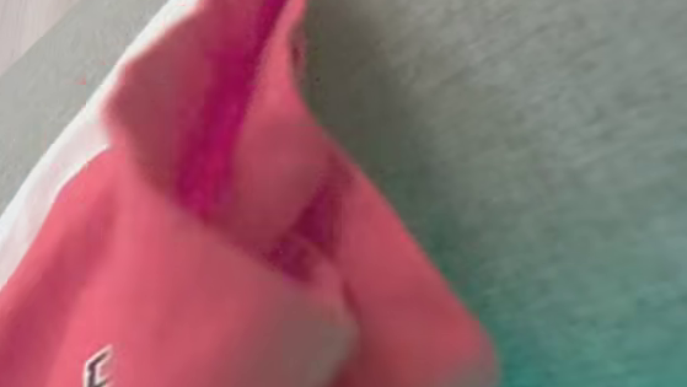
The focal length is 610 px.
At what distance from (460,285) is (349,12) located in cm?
6.8

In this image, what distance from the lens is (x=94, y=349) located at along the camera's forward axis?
0.381 ft

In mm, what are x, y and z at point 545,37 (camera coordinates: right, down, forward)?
(33, -26, 107)

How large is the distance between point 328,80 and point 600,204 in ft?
0.20

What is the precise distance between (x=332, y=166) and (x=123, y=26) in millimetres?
152

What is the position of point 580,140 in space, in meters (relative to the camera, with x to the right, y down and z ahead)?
(0.035, -0.008, 0.098)

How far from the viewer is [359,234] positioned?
3.28 inches

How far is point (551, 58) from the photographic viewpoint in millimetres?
105

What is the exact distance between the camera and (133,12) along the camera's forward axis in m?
0.21

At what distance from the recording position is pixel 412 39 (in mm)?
123

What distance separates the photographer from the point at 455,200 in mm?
106

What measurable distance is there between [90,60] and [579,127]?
18.1 cm

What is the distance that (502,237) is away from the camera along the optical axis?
0.327ft

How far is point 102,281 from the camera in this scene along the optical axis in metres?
0.12

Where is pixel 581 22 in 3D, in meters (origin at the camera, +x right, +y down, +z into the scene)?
(0.038, -0.028, 0.104)

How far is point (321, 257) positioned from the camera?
0.08m
